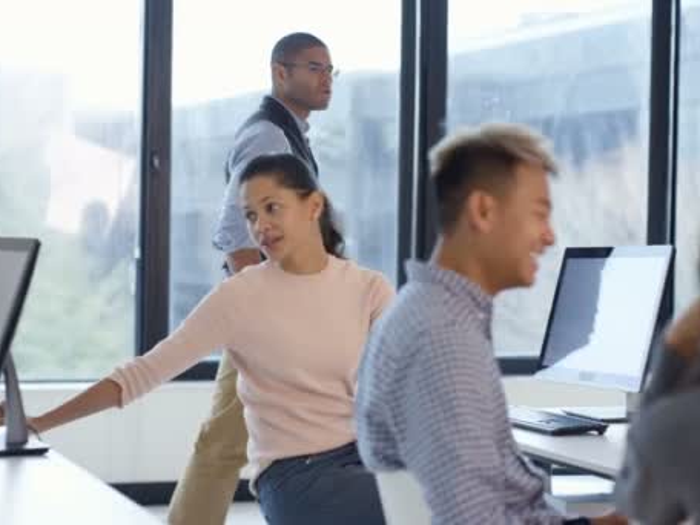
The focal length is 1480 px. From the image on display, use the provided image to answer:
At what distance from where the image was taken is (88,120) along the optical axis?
542 centimetres

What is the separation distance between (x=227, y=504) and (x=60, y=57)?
226cm

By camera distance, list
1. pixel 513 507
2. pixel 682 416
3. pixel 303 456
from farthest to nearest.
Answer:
1. pixel 303 456
2. pixel 513 507
3. pixel 682 416

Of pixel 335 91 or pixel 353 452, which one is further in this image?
pixel 335 91

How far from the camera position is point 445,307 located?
204cm

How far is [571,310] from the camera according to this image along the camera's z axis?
3508 mm

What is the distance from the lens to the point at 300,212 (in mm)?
3112

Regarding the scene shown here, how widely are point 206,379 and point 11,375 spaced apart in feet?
8.88

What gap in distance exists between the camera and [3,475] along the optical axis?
257 centimetres

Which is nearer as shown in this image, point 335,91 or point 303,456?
point 303,456

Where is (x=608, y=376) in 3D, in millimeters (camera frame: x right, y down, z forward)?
(570, 252, 3278)

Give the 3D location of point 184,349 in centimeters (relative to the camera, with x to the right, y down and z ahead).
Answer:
(-34, 18, 305)

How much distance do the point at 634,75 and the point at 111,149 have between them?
2235 millimetres

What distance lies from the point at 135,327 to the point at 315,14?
1377 millimetres

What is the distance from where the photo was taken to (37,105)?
5347 millimetres

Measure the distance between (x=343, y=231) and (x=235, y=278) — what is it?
0.32 meters

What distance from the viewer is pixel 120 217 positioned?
549 cm

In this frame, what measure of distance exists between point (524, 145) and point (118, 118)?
3.56 metres

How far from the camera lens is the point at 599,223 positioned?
20.4 feet

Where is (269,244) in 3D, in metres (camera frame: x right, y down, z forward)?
(-0.17, -0.04, 3.10)

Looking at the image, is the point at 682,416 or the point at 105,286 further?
the point at 105,286

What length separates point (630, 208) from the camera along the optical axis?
6.26 m

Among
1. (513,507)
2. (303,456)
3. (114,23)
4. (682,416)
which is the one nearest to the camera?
(682,416)
